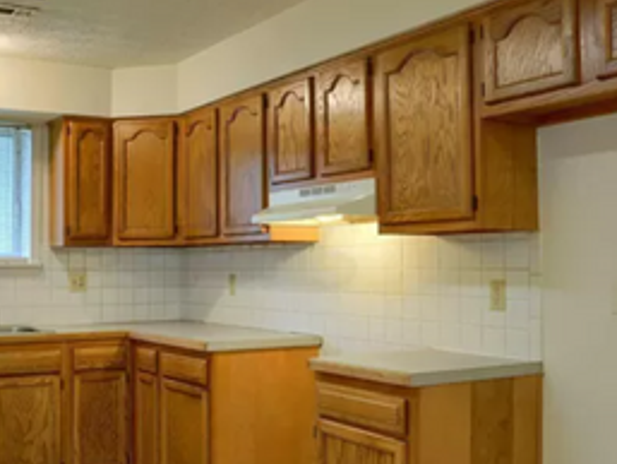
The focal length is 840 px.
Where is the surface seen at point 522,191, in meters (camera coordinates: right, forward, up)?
(0.73, 3.09, 0.14)

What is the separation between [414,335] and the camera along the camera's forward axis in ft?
11.8

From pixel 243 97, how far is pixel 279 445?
172cm

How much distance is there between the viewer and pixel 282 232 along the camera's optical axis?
160 inches

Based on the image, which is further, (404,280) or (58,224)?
(58,224)

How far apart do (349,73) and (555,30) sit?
101cm

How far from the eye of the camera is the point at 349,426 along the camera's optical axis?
3006 millimetres

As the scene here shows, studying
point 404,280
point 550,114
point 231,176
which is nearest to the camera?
point 550,114

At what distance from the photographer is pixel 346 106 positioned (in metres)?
3.57

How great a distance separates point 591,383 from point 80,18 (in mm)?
2632

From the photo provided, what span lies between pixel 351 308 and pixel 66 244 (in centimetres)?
175

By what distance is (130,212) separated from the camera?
15.5 ft

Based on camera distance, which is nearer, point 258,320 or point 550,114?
point 550,114

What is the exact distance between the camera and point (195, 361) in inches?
154

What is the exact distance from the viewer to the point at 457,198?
3031mm

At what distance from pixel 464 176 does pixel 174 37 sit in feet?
6.23

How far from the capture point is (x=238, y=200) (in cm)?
425

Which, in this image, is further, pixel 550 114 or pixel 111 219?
pixel 111 219

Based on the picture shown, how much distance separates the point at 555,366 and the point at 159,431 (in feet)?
6.75

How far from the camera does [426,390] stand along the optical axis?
2.78 metres

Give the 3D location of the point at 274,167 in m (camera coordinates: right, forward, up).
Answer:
(-0.17, 4.00, 0.30)

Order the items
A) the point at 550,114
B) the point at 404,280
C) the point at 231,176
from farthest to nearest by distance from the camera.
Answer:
the point at 231,176 → the point at 404,280 → the point at 550,114

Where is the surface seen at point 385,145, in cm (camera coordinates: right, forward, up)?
(28, 336, 34)
